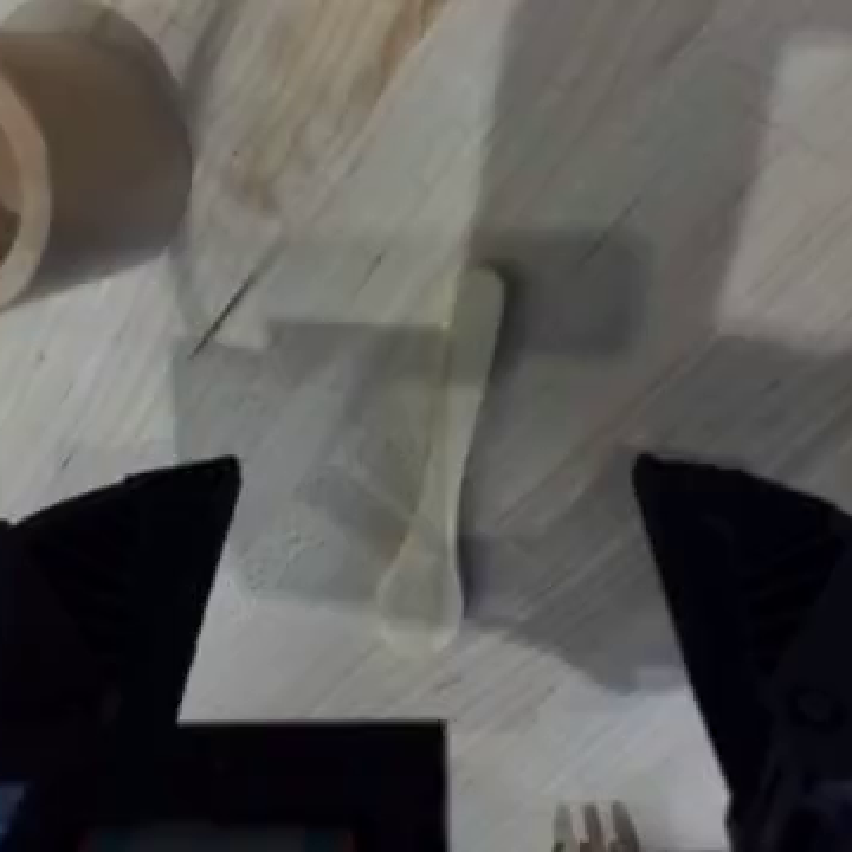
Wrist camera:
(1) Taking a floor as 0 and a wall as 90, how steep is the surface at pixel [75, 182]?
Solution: approximately 89 deg
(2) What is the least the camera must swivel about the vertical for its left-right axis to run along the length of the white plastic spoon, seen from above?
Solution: approximately 85 deg
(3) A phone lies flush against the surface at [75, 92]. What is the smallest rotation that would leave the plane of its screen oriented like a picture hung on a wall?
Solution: approximately 3 deg
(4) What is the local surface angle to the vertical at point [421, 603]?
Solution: approximately 83 deg
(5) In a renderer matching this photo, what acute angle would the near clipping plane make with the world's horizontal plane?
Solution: approximately 23 deg
